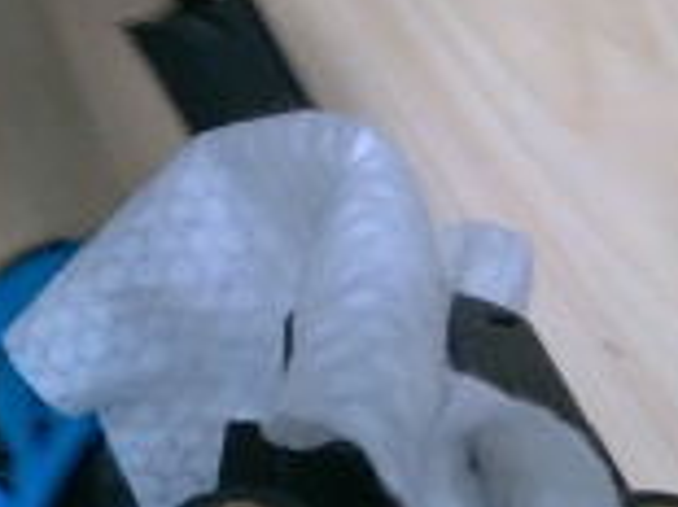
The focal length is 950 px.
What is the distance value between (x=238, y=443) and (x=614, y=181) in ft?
0.35

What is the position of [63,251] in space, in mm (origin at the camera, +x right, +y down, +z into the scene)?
(-38, 0, 131)

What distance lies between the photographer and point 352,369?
7.5 cm

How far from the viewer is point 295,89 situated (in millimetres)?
126

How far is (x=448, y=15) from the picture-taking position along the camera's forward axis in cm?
18.0

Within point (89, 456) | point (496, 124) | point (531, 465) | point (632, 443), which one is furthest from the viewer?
point (496, 124)

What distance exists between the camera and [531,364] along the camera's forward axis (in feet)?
0.28

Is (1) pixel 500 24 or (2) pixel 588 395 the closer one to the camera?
(2) pixel 588 395

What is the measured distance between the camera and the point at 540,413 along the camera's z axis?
0.08 metres

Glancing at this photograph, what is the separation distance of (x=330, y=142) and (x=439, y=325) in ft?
0.07

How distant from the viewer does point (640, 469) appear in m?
0.14

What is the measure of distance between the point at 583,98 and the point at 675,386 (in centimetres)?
5.5

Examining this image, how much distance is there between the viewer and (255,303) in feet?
0.29

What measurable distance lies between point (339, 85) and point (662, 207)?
2.35 inches

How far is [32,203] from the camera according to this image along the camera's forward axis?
0.15 metres

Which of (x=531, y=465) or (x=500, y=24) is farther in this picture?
(x=500, y=24)

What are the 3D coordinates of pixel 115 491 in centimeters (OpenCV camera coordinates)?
(-2.2, 2.4, 9.3)

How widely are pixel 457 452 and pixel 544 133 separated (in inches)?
4.16

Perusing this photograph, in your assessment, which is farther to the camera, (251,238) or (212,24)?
(212,24)

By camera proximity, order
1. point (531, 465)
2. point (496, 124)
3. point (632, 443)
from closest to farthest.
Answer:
point (531, 465) → point (632, 443) → point (496, 124)

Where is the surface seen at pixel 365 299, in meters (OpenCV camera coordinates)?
(0.002, 0.004, 0.080)

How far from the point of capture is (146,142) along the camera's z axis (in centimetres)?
16.0

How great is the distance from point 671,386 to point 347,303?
0.09m
